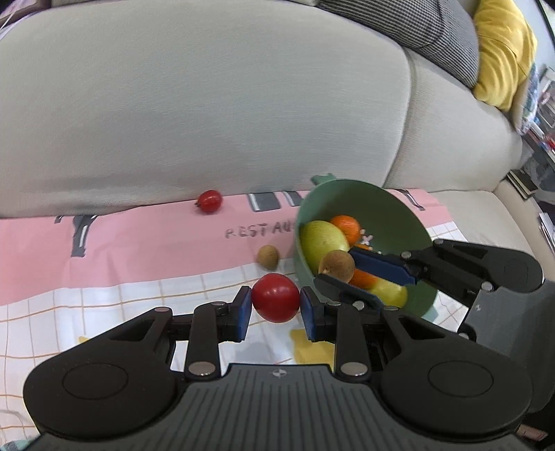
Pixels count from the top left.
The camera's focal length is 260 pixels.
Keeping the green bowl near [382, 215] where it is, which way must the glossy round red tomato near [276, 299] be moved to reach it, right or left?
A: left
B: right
B
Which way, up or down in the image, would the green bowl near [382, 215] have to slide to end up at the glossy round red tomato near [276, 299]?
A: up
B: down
B
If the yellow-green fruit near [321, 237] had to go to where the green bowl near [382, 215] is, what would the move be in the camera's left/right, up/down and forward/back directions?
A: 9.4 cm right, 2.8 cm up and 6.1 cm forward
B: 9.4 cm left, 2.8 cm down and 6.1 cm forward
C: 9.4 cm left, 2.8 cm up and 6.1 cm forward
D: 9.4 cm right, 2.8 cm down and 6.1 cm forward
A
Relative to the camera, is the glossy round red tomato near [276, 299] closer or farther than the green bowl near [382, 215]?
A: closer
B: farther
A
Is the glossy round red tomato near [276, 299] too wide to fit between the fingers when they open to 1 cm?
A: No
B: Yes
B
